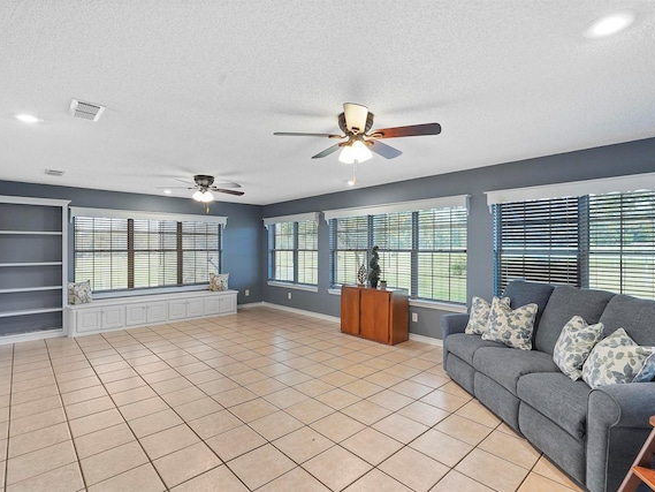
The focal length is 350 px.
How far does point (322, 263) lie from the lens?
23.2 feet

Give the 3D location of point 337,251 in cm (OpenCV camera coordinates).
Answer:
(20, 11, 681)

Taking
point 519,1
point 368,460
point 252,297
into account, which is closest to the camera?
point 519,1

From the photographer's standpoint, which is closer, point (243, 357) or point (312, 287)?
point (243, 357)

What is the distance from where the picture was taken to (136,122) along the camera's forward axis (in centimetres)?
291

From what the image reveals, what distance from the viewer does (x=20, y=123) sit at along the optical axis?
2.95 metres

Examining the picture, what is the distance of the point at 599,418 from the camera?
1.97 m

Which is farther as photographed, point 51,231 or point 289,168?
point 51,231

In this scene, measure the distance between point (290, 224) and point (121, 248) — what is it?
11.2ft

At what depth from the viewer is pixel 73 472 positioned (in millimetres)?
2288

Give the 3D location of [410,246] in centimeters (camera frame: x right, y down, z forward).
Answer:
(133, 0, 558)

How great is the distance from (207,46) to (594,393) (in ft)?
9.60

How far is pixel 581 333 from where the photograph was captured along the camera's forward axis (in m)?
2.70

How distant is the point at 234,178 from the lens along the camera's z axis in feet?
17.2

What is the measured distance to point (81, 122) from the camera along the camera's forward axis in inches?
115

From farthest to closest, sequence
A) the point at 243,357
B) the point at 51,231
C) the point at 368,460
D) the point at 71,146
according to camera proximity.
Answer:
1. the point at 51,231
2. the point at 243,357
3. the point at 71,146
4. the point at 368,460

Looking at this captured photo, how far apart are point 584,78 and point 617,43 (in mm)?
391

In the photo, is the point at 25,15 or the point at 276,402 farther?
the point at 276,402

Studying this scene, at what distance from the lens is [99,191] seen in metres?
6.37

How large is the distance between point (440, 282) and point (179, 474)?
404 centimetres

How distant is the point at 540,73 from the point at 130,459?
3.67 metres

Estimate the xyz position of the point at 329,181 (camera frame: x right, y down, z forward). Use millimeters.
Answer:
(38, -1036, 5609)

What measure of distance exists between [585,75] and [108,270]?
7.33 metres
